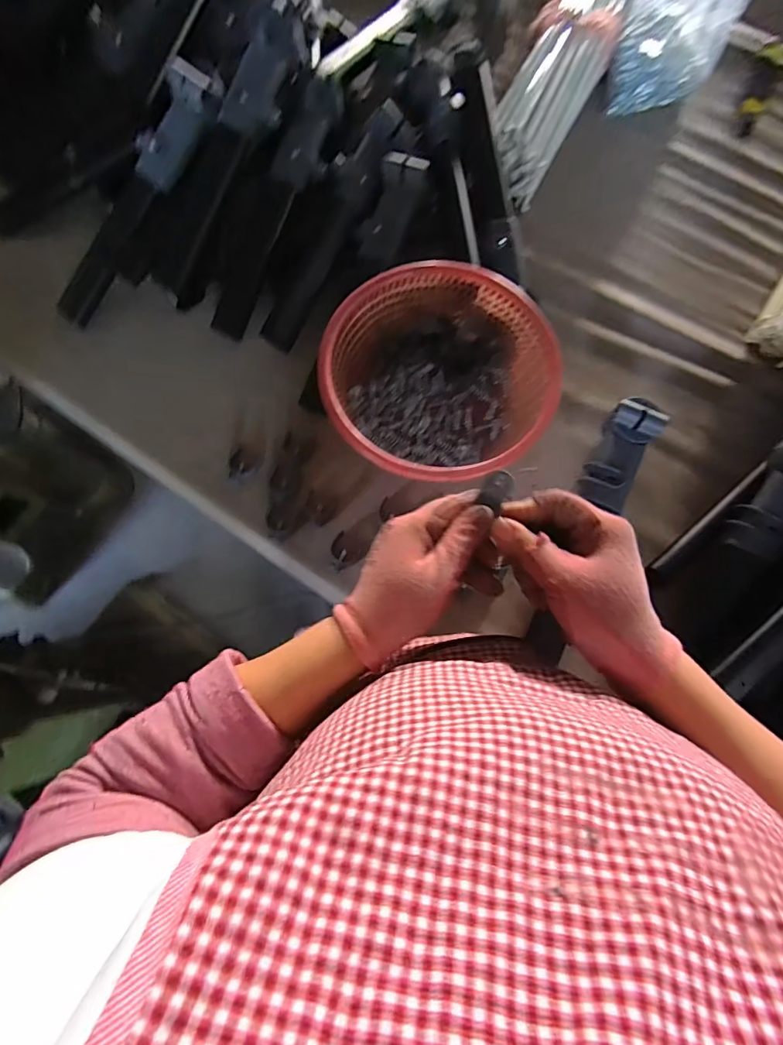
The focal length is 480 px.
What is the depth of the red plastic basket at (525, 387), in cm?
65.2
